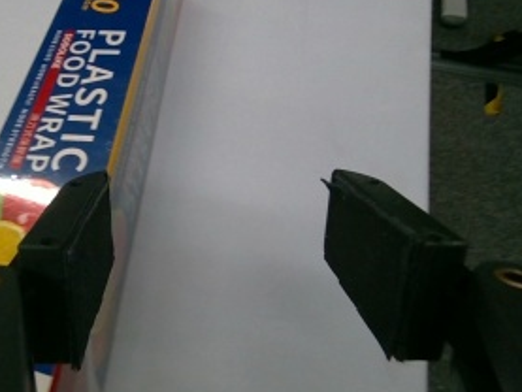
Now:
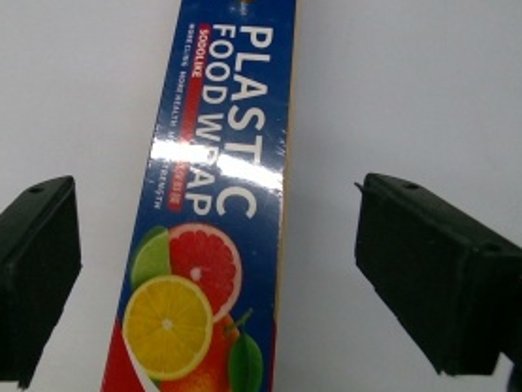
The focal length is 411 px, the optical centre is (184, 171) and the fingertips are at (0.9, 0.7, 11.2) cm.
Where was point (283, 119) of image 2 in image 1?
[122, 96]
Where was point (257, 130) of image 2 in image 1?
[98, 105]
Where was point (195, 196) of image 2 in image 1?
[34, 157]
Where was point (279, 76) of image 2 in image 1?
[125, 64]
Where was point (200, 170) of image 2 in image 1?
[43, 137]
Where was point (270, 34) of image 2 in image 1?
[123, 35]
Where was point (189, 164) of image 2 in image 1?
[34, 133]
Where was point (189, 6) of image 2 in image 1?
[60, 18]
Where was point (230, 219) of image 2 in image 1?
[62, 173]
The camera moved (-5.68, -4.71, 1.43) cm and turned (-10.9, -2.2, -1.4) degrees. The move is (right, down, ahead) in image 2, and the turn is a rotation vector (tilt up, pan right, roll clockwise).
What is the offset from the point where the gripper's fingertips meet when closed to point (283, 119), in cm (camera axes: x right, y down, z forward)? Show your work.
In image 1: (122, 96)
Lens distortion: small
Without the rotation = (122, 96) rotated by (10.9, 2.2, 1.4) degrees = (138, 10)
Parallax in x = 138 - 283 = -145 px
Pixels from centre = 138 - 184 = -46 px
Depth = (focal length * move right - pixels from centre * move ahead) / parallax = (411 * (-5.68) - (-46) * 1.43) / (-145) = (-2334.48 - (-65.78)) / (-145) = -2268.7 / (-145) = 15.6 cm
Right of the camera = (x - centre x) * depth / focal length = (283 - 184) * 15.6 / 411 = 3.8 cm
Down from the camera = (y - centre y) * depth / focal length = (119 - 171) * 15.6 / 411 = -2.0 cm
Offset = (right, down, depth) - fingertips = (3.8, -2.0, 15.6) - (0.9, 0.7, 11.2) = (2.9, -2.7, 4.4) cm
Between the fingers? no
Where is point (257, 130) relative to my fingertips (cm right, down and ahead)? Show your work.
In image 1: (98, 105)
Lens distortion: small
Without the rotation = (98, 105) rotated by (10.9, 2.2, 1.4) degrees = (113, 20)
Parallax in x = 113 - 257 = -144 px
Pixels from centre = 113 - 184 = -71 px
Depth = (focal length * move right - pixels from centre * move ahead) / parallax = (411 * (-5.68) - (-71) * 1.43) / (-144) = (-2334.48 - (-101.53)) / (-144) = -2232.95 / (-144) = 15.5 cm
Right of the camera = (x - centre x) * depth / focal length = (257 - 184) * 15.5 / 411 = 2.8 cm
Down from the camera = (y - centre y) * depth / focal length = (130 - 171) * 15.5 / 411 = -1.5 cm
Offset = (right, down, depth) - fingertips = (2.8, -1.5, 15.5) - (0.9, 0.7, 11.2) = (1.9, -2.2, 4.3) cm
Between the fingers? no
